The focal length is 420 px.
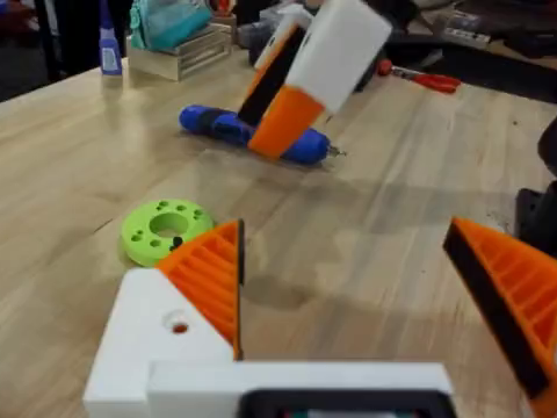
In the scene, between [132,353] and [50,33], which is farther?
[50,33]

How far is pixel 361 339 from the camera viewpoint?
0.353m

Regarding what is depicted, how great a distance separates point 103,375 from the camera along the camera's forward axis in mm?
137

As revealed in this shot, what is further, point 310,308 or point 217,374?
point 310,308

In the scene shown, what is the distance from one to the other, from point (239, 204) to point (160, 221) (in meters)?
0.098

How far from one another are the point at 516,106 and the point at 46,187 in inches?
32.29

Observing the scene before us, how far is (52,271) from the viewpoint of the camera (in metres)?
0.364

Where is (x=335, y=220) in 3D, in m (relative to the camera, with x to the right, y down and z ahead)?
(0.064, 0.012, 0.478)

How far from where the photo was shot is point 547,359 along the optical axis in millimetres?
117

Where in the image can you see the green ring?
[165,223]

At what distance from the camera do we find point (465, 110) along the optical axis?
2.568 ft

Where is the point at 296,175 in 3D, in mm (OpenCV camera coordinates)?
(22, -42, 540)

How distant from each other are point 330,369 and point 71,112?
1.993 feet

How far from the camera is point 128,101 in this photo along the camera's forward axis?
0.656 metres

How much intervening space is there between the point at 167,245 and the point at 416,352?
0.755 ft

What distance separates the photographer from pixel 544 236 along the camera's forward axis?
0.441 metres

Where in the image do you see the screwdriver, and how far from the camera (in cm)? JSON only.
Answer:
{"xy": [211, 122], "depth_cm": 56.7}

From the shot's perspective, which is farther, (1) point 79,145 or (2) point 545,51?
(2) point 545,51

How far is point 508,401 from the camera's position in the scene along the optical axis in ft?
1.075
